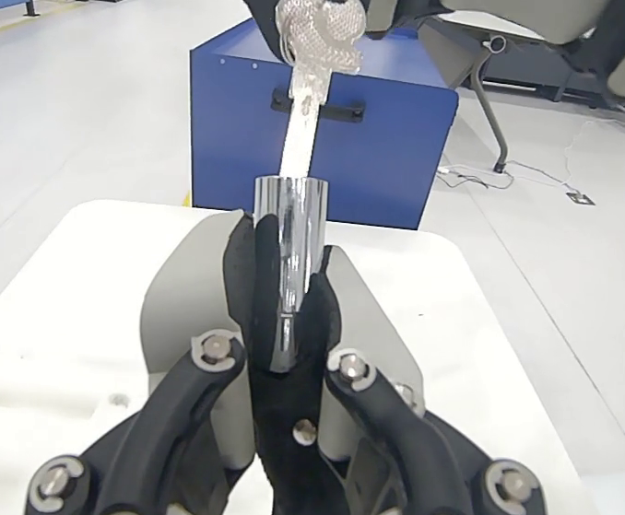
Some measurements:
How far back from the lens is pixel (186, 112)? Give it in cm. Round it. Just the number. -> 264
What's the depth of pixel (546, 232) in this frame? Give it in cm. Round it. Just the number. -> 209
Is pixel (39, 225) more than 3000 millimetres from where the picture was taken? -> no
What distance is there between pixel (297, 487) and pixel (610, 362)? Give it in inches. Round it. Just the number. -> 66
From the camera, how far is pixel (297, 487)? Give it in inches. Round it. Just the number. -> 4
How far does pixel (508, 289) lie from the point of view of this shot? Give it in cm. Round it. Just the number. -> 170
